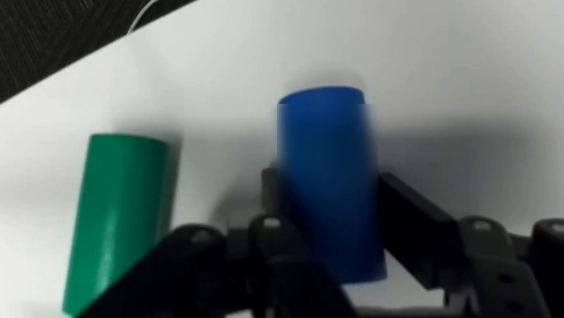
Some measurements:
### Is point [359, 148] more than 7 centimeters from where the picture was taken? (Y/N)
Y

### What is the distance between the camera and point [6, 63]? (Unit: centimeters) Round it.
96 centimeters

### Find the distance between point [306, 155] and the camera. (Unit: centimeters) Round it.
16 centimeters

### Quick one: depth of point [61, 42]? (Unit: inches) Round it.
38 inches

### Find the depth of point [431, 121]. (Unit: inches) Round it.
7 inches

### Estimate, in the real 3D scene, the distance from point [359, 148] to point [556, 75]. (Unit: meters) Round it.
0.09 meters

